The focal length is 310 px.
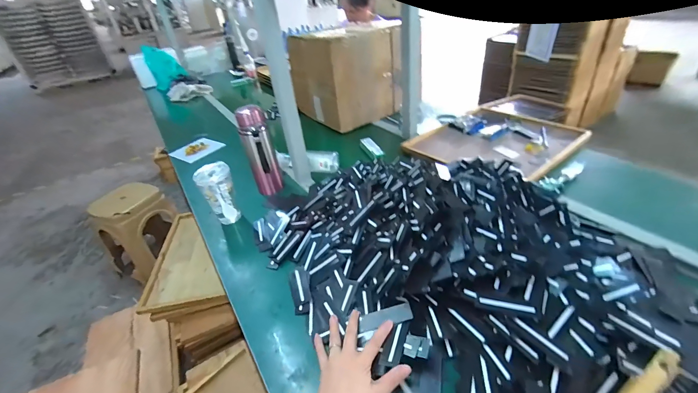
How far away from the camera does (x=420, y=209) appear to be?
0.63 m

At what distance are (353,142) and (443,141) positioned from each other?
356 millimetres

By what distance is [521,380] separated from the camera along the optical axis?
0.43m

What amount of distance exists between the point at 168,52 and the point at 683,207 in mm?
2577

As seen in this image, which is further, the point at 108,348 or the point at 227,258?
the point at 108,348

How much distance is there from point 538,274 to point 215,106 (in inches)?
69.39

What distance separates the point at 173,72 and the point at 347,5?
124.8cm

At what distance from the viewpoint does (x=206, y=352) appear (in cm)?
104.6

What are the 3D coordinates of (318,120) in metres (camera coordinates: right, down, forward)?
(-0.126, -0.314, 1.285)

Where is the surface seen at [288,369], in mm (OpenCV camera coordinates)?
(-97, 280, 503)

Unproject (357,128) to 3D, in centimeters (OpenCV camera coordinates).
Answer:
(3.4, -27.2, 124.9)

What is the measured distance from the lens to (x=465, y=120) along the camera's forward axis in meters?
1.14

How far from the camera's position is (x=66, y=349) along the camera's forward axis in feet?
4.56

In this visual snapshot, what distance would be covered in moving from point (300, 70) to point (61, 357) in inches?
63.96

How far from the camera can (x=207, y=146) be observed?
123.7 centimetres

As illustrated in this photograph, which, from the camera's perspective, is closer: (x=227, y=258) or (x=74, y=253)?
(x=227, y=258)

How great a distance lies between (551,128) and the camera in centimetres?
109.3

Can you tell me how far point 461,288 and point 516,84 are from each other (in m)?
2.46

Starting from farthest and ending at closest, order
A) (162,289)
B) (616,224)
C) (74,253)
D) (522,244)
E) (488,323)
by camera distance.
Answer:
(74,253), (162,289), (616,224), (522,244), (488,323)

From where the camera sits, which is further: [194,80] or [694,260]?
[194,80]

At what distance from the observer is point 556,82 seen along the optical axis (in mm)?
2269

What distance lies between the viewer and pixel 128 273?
1678 mm

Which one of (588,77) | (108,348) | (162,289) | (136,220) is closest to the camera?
(162,289)
